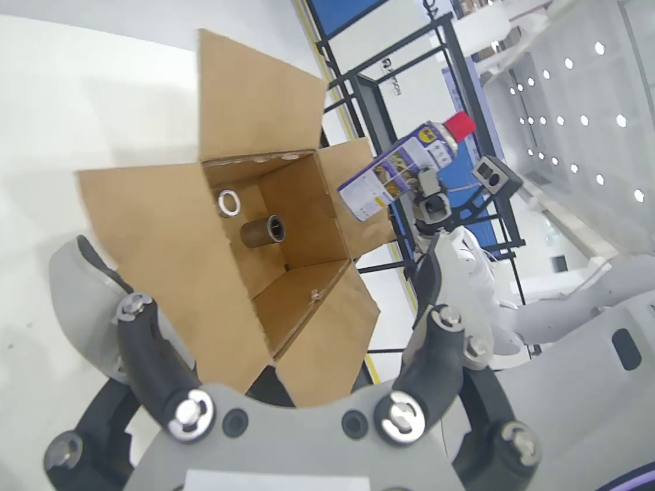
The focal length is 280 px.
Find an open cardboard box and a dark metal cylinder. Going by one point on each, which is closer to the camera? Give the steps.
Open cardboard box: at (172, 240), depth ≈ 23.2 cm
Dark metal cylinder: at (265, 231), depth ≈ 50.0 cm
Compare the depths: 23.2 < 50.0
Closer: open cardboard box
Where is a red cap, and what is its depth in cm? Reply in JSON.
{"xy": [460, 126], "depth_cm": 34.9}
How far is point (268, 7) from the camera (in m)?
2.324
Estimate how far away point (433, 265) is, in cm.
10.5
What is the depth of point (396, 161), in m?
0.368
